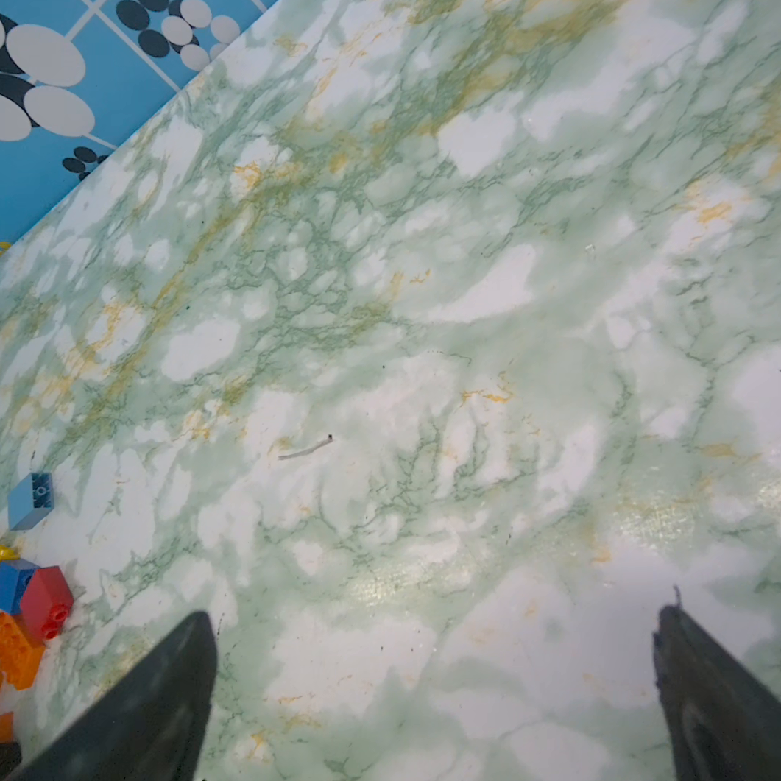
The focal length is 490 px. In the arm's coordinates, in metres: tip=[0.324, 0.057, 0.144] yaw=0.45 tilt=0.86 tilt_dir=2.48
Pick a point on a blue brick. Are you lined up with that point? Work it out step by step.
Blue brick: at (33, 500)
Spot straight below the gripper: (581, 572)
Offset right in the picture ≈ -0.417 m
Offset up in the picture ≈ 0.028 m
Picture right, in the arm's axes = (cos(yaw), sin(yaw)) = (cos(0.45), sin(0.45)) = (0.900, 0.435)
Picture up, in the arm's axes = (-sin(yaw), cos(yaw)) = (-0.435, 0.900)
Move = offset right · picture right + offset up · picture up = -0.417 · (0.900, 0.435) + 0.028 · (-0.435, 0.900) = (-0.387, -0.156) m
Target = tip + move = (0.324, 0.057) + (-0.387, -0.156) = (-0.063, -0.099) m
Length of the move = √((-0.387)² + (-0.156)²) = 0.417 m
Lined up (within 0.02 m)? 0.417 ≥ 0.02, so no
